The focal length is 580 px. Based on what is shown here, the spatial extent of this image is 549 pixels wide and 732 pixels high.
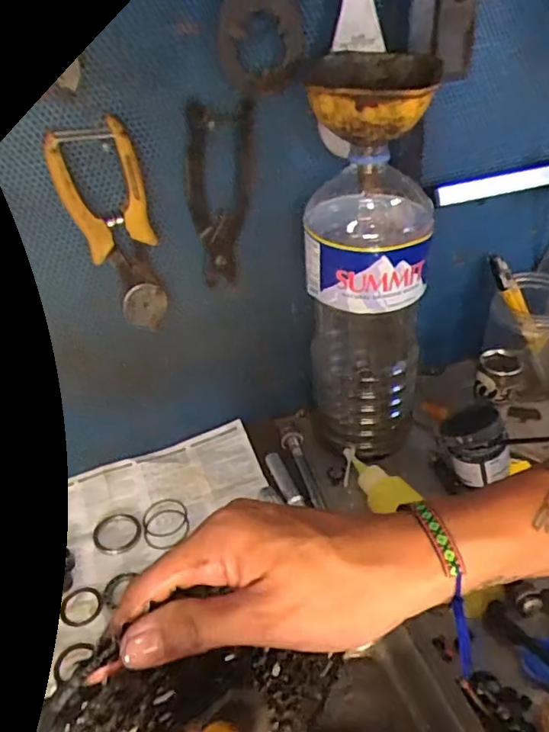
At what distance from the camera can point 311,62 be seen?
0.425 m

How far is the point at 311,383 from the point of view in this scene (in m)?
0.609

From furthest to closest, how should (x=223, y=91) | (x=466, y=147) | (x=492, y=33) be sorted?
(x=466, y=147) → (x=492, y=33) → (x=223, y=91)

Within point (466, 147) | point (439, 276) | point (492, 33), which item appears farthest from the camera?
point (439, 276)

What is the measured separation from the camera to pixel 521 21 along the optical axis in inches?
19.72

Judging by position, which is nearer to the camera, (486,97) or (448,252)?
(486,97)

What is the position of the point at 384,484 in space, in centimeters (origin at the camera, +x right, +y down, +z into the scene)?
(10.0, 10.8, 52.6)

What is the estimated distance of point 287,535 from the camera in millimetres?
254

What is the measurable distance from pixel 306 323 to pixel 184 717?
1.225 feet

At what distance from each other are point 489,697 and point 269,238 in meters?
0.391

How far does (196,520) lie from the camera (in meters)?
0.549

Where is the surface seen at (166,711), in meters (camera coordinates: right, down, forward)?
(-0.050, 0.160, 0.268)

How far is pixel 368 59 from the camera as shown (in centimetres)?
43.9

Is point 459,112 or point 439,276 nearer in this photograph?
point 459,112

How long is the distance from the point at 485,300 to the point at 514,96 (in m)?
0.227

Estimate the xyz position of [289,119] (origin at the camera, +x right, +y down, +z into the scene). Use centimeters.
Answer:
(1.2, -19.8, 46.5)

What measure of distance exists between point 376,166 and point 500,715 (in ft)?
1.279

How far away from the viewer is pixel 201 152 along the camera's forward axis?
45.6cm

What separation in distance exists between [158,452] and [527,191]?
45.5cm

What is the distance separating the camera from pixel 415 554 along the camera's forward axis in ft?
0.824

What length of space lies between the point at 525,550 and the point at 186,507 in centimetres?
36.4

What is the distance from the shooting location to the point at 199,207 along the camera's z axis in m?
0.469

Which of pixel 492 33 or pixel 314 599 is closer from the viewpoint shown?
pixel 314 599
